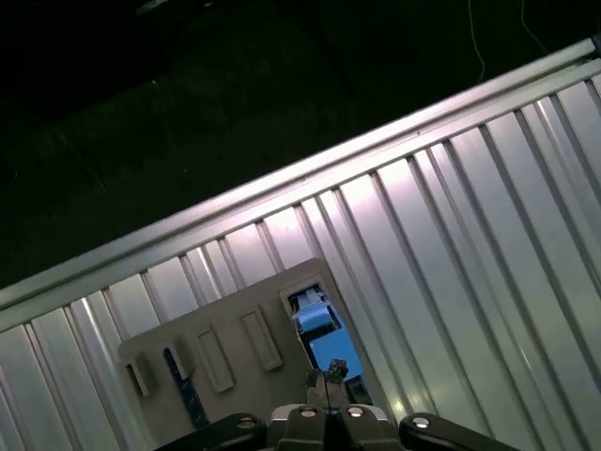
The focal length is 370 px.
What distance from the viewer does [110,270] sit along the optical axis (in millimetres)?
350

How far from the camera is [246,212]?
1.163 feet

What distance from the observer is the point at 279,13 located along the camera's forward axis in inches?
46.87

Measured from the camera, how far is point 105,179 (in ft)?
3.771

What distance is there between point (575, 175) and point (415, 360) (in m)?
0.241

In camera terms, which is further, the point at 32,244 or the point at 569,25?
the point at 569,25

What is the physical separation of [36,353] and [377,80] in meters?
1.136

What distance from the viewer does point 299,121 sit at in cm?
116.6

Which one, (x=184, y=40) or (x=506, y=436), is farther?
(x=184, y=40)

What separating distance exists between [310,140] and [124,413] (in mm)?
955

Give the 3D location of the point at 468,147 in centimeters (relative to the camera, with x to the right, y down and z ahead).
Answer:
(16.5, -8.1, 36.3)

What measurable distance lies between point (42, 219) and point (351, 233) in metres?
1.155

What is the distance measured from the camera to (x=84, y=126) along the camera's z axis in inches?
45.54

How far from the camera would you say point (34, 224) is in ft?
3.736

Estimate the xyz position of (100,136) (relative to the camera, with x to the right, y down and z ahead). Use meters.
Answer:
(-0.630, -0.292, 1.157)

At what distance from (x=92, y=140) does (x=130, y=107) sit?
0.519 feet

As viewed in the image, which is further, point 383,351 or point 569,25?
point 569,25

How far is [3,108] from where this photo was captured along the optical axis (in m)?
1.142

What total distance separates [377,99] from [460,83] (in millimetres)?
279

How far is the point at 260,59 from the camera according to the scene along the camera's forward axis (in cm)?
118.1

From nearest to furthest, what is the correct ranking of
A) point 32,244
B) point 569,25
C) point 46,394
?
point 46,394 < point 32,244 < point 569,25

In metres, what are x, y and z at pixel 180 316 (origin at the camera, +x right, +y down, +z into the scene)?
(-0.112, 0.081, 0.347)

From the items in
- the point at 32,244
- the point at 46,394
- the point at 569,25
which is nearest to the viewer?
the point at 46,394
